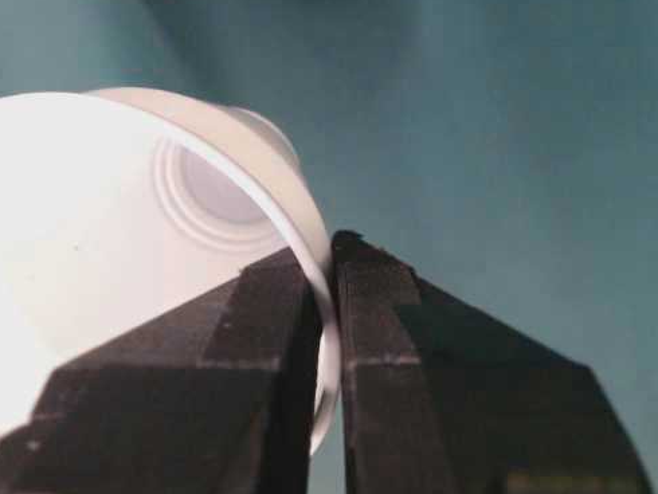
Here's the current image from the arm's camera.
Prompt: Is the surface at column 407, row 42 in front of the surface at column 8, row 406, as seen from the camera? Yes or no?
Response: no

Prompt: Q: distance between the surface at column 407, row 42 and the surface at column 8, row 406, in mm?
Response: 183 mm

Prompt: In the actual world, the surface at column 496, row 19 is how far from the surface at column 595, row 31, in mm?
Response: 33 mm

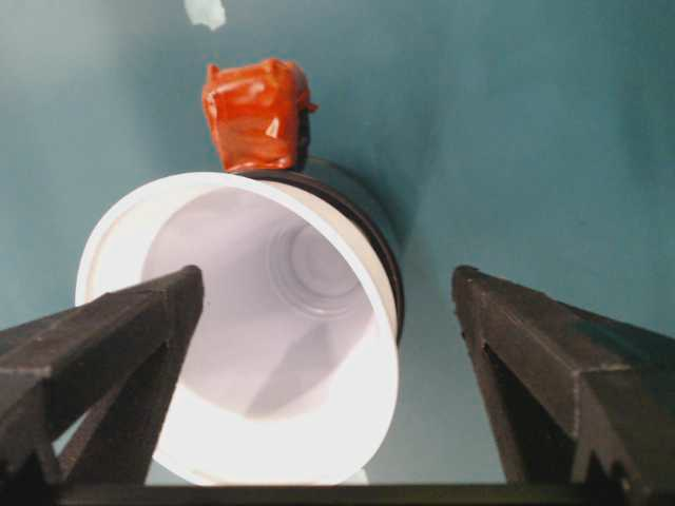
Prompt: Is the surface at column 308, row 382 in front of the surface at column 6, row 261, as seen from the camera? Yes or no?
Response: yes

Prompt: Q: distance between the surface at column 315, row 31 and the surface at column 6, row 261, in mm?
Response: 140 mm

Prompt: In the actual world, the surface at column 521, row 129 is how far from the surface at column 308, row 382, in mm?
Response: 109 mm

